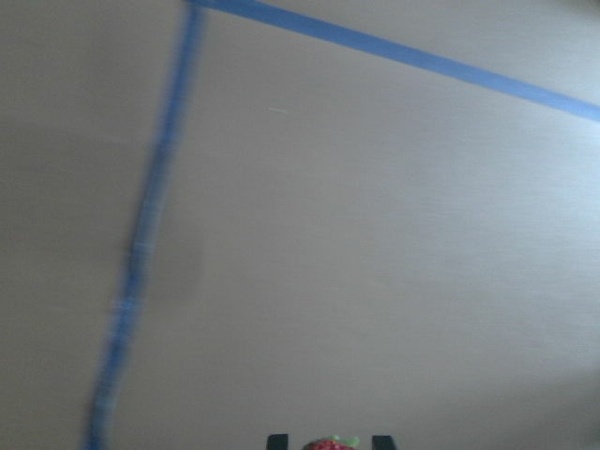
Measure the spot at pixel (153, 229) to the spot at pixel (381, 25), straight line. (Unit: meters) 0.168
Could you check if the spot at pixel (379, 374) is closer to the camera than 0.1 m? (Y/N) N
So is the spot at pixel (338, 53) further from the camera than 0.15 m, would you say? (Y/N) Y
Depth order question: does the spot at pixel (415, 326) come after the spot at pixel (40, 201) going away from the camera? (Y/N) Y
